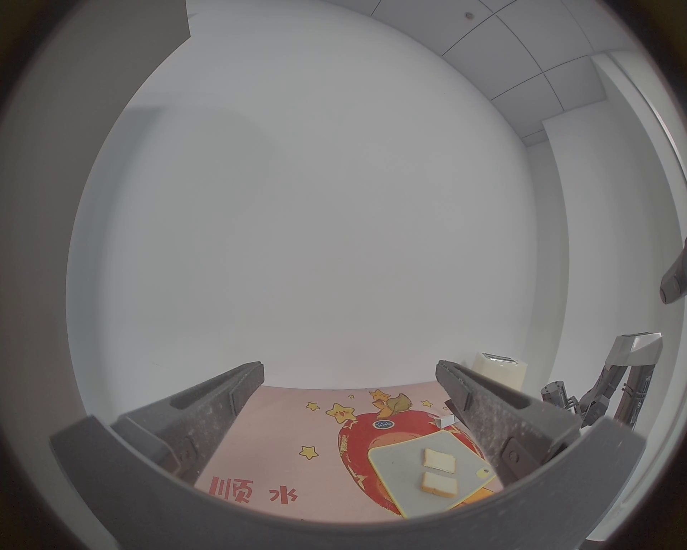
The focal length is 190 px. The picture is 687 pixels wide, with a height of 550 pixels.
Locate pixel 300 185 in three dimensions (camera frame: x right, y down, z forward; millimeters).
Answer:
(-116, -248, 491)

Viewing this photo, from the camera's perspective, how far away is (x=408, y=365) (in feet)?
2.11

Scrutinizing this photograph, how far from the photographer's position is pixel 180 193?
1.238 feet

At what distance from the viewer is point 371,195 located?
565 mm

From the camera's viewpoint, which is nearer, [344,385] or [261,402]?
[261,402]

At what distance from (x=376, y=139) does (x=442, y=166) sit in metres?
0.31

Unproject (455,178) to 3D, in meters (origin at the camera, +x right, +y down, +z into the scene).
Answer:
(0.486, -0.407, 0.679)

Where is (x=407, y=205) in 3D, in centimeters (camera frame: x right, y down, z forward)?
(22.8, -23.7, 61.1)

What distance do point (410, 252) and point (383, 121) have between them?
19.55 inches

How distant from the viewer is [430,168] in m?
0.64

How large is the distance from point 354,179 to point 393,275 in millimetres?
328

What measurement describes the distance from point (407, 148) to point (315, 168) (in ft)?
1.21

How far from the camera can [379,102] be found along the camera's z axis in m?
0.55

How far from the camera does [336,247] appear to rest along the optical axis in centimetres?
53.5

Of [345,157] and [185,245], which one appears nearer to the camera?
[185,245]

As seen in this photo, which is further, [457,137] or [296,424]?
[457,137]

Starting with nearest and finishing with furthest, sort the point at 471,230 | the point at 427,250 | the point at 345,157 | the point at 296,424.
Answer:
1. the point at 296,424
2. the point at 345,157
3. the point at 427,250
4. the point at 471,230

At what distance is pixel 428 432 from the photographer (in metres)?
0.37

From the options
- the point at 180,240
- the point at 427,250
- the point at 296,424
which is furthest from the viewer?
the point at 427,250

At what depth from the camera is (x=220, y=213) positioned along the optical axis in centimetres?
42.2

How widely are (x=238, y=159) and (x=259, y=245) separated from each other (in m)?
0.25

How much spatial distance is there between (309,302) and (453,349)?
68.1 centimetres

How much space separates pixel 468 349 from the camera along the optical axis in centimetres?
77.5
